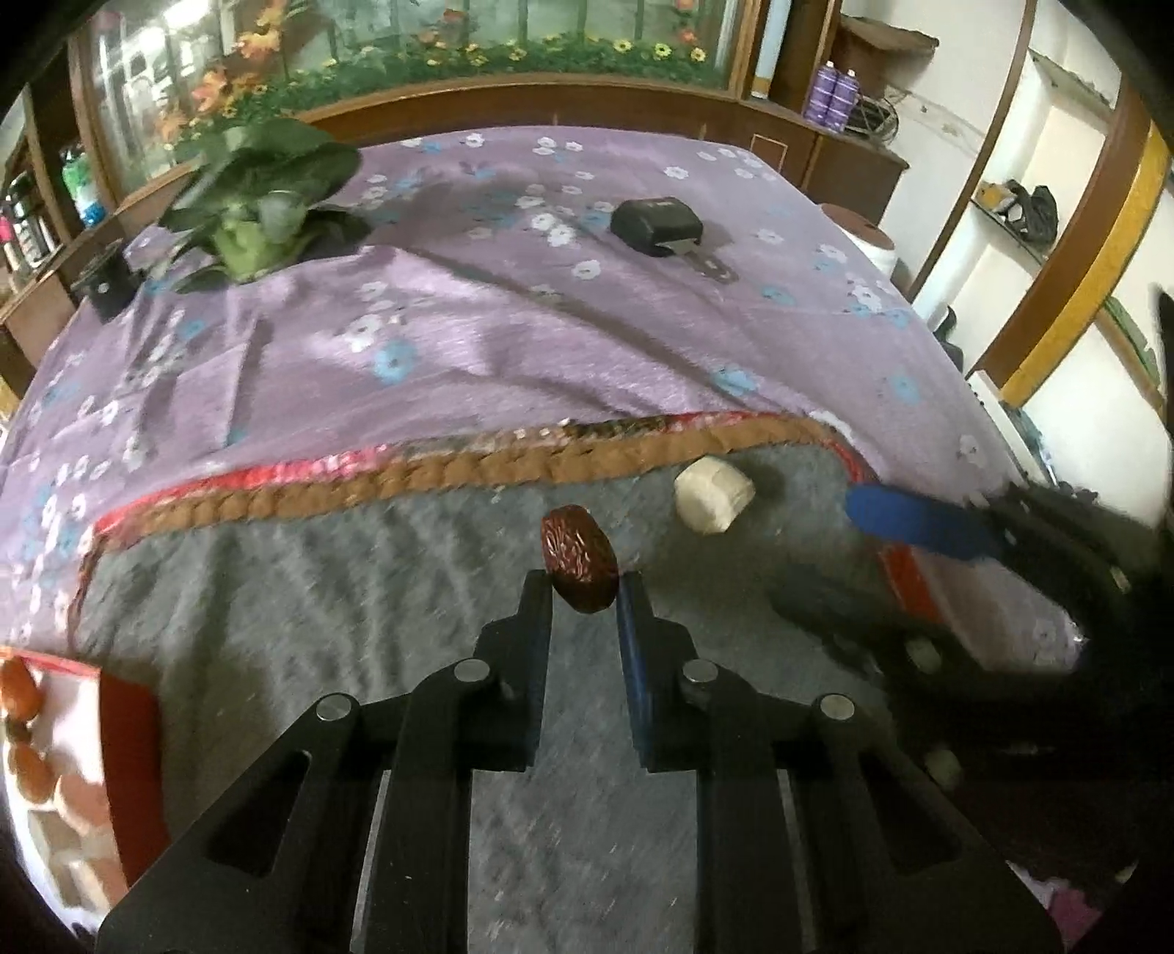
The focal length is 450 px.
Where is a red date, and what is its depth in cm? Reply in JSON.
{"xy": [578, 558], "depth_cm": 11.7}
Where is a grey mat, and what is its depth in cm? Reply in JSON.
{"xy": [366, 587], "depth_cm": 14.0}
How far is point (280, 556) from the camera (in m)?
0.139
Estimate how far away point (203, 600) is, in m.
0.124
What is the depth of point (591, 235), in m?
0.273
